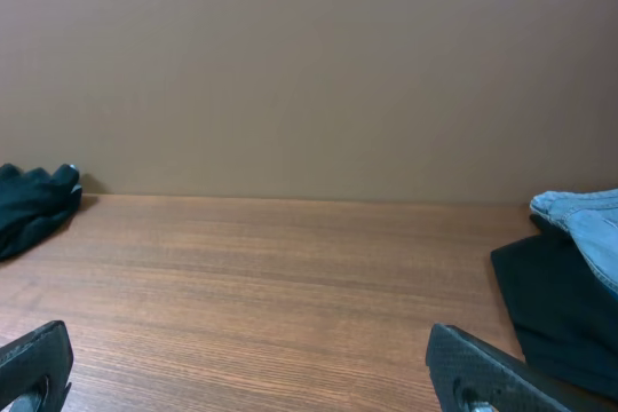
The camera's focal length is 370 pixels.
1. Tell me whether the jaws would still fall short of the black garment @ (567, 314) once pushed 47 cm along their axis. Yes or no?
no
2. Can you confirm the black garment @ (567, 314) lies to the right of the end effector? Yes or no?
yes
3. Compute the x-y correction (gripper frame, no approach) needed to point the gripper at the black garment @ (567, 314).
right by 27.7 cm / down by 15.6 cm
